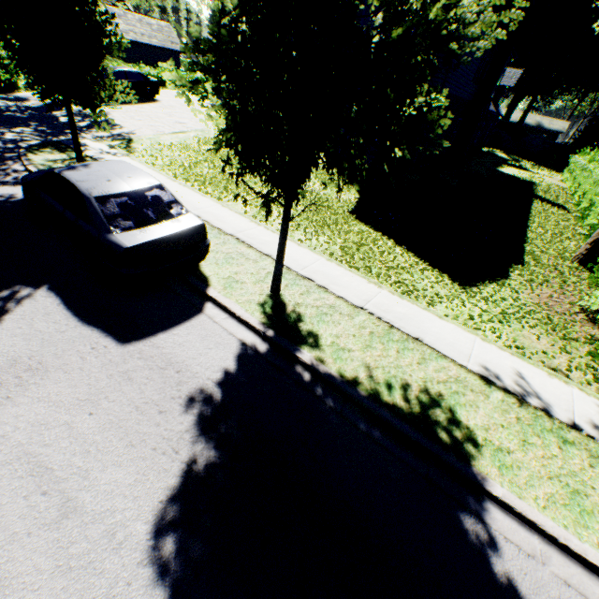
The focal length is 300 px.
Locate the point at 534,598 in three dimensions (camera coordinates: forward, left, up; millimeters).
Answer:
(3104, -2439, -3099)

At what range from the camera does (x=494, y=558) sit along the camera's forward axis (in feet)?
10.9

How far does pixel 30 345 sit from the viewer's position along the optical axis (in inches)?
171

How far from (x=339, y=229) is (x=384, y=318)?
14.5 feet

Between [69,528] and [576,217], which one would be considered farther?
[576,217]

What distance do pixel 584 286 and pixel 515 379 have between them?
562 cm

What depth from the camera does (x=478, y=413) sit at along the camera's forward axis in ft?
15.6

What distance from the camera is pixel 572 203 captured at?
650 inches

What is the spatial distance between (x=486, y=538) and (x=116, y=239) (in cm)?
656

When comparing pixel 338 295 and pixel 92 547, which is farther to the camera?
pixel 338 295

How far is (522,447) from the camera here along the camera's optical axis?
4.40 metres

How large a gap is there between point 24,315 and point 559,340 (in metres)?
10.8

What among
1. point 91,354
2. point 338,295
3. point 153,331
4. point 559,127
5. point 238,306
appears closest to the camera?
point 91,354

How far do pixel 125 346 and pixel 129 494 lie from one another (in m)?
2.19

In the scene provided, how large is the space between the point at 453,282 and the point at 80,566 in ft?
29.2

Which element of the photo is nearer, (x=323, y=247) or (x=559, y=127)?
(x=323, y=247)

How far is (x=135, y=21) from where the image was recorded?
30531 millimetres

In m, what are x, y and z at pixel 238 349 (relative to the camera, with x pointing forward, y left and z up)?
(5.03, 1.03, -0.84)

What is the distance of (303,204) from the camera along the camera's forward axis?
1096 cm

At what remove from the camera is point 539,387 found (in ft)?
18.1

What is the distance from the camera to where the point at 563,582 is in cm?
326

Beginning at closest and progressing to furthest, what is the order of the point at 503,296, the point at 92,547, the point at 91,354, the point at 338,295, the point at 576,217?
the point at 92,547 → the point at 91,354 → the point at 338,295 → the point at 503,296 → the point at 576,217

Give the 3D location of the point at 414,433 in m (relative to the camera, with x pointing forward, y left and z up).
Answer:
(4.25, -1.63, -1.90)
